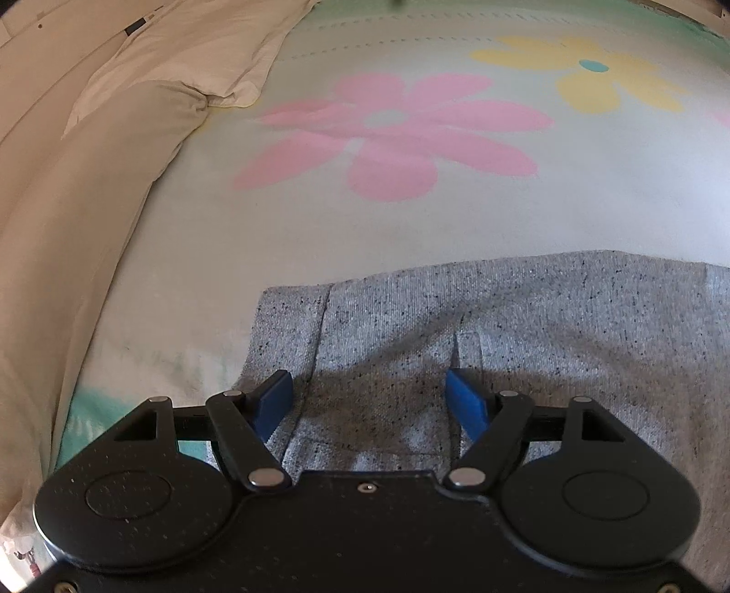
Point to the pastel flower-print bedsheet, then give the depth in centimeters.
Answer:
(411, 219), 18.2 centimeters

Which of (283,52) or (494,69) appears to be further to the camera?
(283,52)

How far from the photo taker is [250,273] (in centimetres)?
18.4

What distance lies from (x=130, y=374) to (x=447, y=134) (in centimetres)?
26.1

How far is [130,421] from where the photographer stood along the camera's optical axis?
0.246 ft

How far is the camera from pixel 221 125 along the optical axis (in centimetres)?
28.0

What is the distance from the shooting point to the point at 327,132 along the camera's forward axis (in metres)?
0.236

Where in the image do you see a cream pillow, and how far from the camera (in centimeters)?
(192,59), 28.5 centimeters

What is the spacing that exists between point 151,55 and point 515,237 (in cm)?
45.8

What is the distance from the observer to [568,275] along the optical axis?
5.55 inches

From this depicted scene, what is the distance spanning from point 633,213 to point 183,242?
297mm

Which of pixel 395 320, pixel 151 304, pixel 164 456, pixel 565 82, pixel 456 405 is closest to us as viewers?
pixel 164 456

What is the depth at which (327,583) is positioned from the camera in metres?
0.038

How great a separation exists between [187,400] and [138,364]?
0.051 m

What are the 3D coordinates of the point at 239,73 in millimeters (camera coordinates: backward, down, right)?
(-306, -258, -148)

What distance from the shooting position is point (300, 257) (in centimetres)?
18.3

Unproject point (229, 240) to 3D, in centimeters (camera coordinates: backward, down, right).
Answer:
(-20.0, -3.7, -8.8)

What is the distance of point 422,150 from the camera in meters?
0.208
